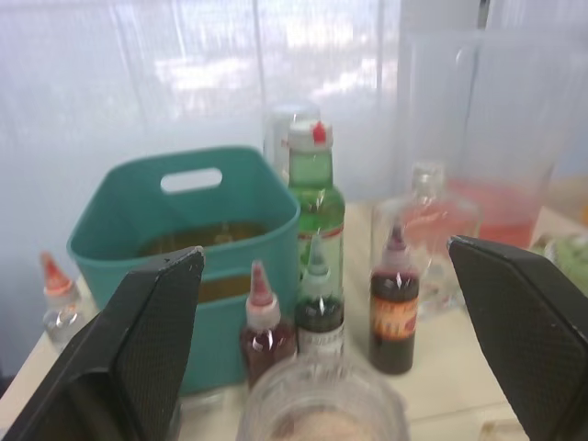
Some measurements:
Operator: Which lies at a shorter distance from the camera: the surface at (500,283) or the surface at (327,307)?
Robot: The surface at (500,283).
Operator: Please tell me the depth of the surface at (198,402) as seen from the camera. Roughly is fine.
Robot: About 301 mm.
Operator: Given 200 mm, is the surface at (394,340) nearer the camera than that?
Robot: No.
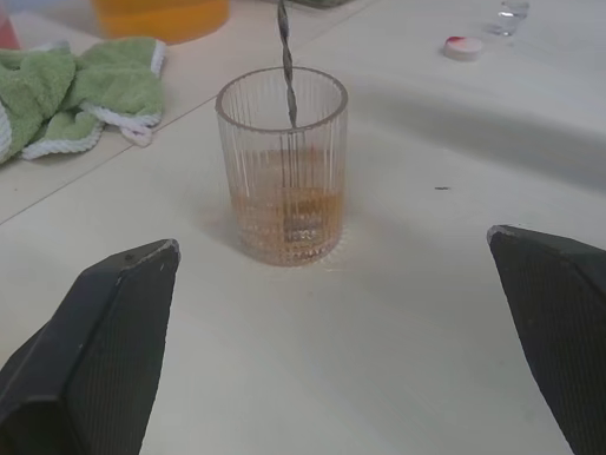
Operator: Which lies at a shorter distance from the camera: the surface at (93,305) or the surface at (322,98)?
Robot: The surface at (93,305).
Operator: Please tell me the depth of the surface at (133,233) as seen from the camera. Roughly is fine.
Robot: About 301 mm.
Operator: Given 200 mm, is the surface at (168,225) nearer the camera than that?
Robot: No.
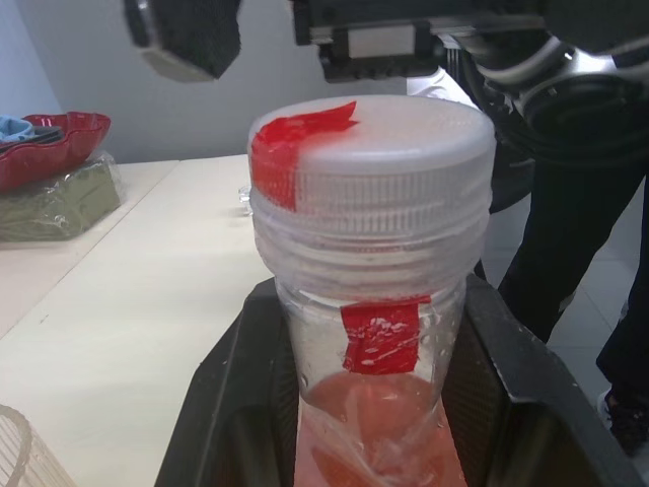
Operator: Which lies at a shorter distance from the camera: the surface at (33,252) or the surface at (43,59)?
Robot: The surface at (33,252).
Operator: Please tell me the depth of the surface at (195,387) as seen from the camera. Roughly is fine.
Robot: About 60 mm.
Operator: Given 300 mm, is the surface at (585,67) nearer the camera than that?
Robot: Yes.
